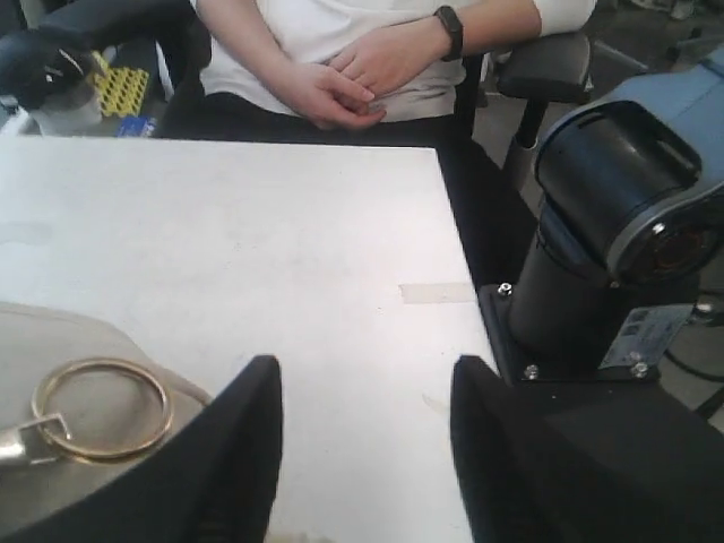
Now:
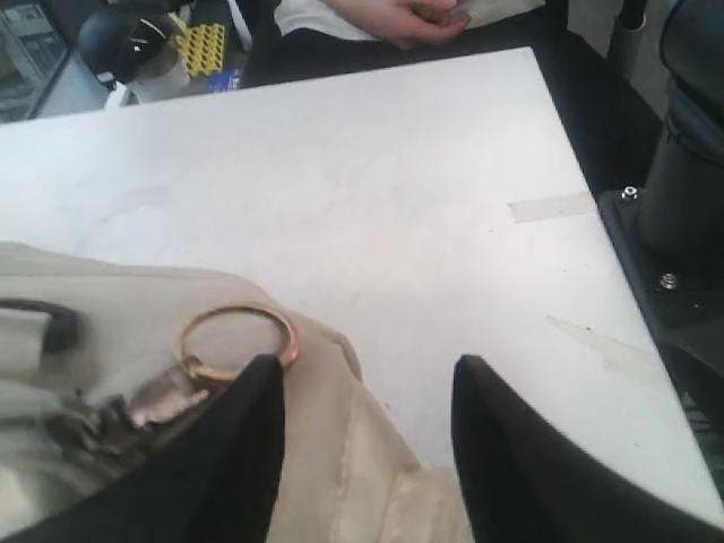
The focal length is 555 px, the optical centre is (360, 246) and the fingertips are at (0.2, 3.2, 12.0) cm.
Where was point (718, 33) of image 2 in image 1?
[582, 164]
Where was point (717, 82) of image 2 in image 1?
[578, 203]
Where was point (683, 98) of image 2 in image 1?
[551, 213]
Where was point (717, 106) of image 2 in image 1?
[576, 224]
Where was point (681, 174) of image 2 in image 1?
[546, 277]
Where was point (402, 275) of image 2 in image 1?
[289, 342]
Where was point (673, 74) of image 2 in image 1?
[545, 192]
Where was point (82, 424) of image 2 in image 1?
out of view
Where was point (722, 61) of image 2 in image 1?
[582, 187]
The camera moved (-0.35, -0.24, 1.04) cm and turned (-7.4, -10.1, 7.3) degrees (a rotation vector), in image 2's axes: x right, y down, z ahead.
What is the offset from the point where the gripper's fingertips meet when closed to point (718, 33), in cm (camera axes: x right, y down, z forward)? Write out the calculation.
Same point in image 1: (582, 164)
Lens distortion: small
With the camera's turn undone = (582, 164) rotated by (7.4, 10.1, -7.3) degrees = (696, 39)
Disparity in x = 696 - 718 = -22 px
Pixels from centre = 696 - 360 = 336 px
Depth = (focal length × move right - pixels from centre × move ahead) / disparity = (555 × (-0.35) - 336 × 1.04) / (-22) = (-194.25 - 349.44) / (-22) = -543.69 / (-22) = 24.7 cm
Right of the camera ≈ 15.8 cm
Down from the camera ≈ -9.4 cm
From the fingertips = (right, down, depth) - fingertips = (15.8, -9.4, 24.7) - (0.2, 3.2, 12.0) = (15.6, -12.6, 12.7) cm
Between the fingers? no
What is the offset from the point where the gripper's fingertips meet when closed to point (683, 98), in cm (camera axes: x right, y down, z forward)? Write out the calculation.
Same point in image 1: (551, 213)
Lens distortion: small, but the point shifts too little to triangulate reliably
Depth ≈ 28.0 cm
Right of the camera ≈ 16.1 cm
Down from the camera ≈ -7.3 cm
From the fingertips = (right, down, depth) - fingertips = (16.1, -7.3, 28.0) - (0.2, 3.2, 12.0) = (15.9, -10.5, 16.0) cm
Between the fingers? no
